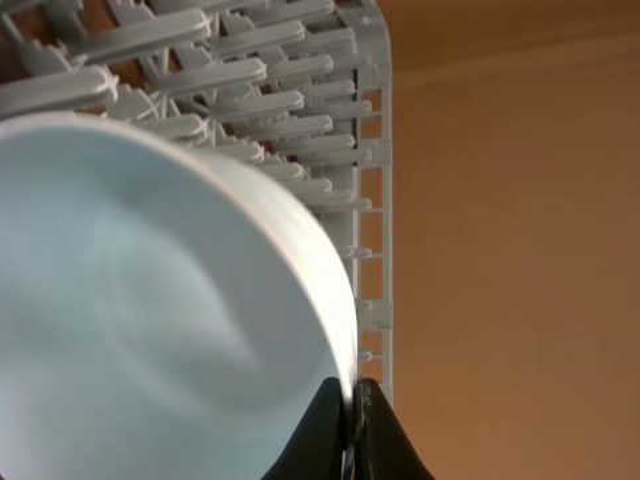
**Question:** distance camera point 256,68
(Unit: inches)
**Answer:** It's about 10.5 in away.

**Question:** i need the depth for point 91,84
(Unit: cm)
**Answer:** Estimated at 16.6 cm.

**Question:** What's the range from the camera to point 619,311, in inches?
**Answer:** Somewhere near 21.0 in.

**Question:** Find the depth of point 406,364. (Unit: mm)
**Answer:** 637 mm or so.

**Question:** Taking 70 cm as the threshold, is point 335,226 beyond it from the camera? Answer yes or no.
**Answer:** No.

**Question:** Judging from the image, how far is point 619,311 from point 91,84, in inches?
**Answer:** Close to 24.3 in.

